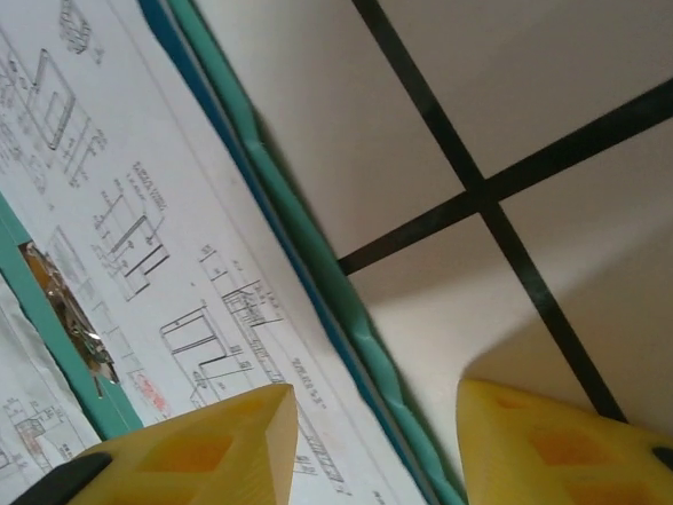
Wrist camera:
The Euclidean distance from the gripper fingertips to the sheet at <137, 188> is 9.8 centimeters.
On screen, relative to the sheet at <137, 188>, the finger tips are lower.
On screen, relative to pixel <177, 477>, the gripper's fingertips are higher.
